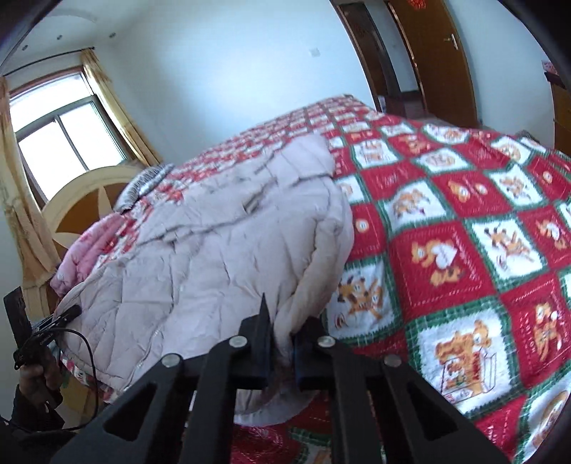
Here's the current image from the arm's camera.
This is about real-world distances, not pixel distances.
Between the point at (400,111) and the point at (387,305), the distance is 3480 mm.
Seen from the camera, the point at (252,354) lies at a depth of 76 mm.
Between the point at (123,231) and the point at (298,358), the lens is nearest to the point at (298,358).
